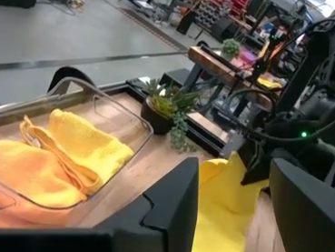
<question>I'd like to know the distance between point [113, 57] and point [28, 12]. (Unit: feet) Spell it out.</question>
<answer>Three feet</answer>
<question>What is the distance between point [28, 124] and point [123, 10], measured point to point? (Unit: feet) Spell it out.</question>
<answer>Seventeen feet</answer>
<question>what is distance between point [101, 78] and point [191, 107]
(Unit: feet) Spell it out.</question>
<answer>Seven feet</answer>
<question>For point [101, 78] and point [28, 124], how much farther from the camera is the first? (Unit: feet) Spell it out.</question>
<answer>Eight feet</answer>
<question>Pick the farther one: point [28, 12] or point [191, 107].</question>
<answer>Point [28, 12]</answer>
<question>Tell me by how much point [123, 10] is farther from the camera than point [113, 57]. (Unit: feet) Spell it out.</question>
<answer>Six feet</answer>
